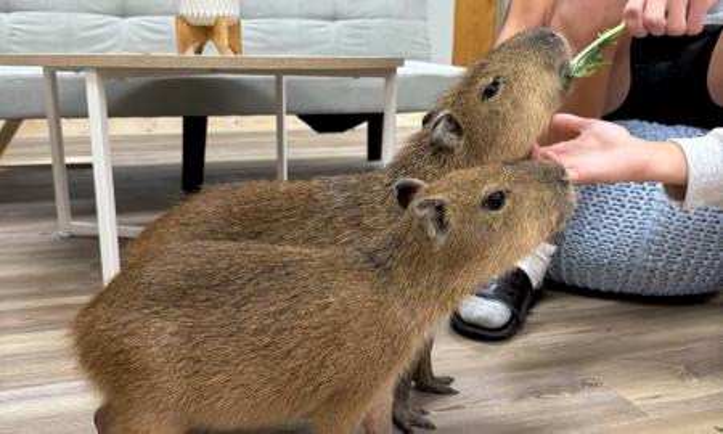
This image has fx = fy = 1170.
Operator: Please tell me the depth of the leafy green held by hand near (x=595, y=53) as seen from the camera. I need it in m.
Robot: 1.886 m.
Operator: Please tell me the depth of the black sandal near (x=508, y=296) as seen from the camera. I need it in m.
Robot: 2.212 m.
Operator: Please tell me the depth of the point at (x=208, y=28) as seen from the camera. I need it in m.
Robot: 2.551 m.
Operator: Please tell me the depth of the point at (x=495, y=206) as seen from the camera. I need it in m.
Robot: 1.640 m.
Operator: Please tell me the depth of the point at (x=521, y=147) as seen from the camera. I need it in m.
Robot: 1.852 m.
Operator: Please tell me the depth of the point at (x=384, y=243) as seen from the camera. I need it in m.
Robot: 1.662 m.
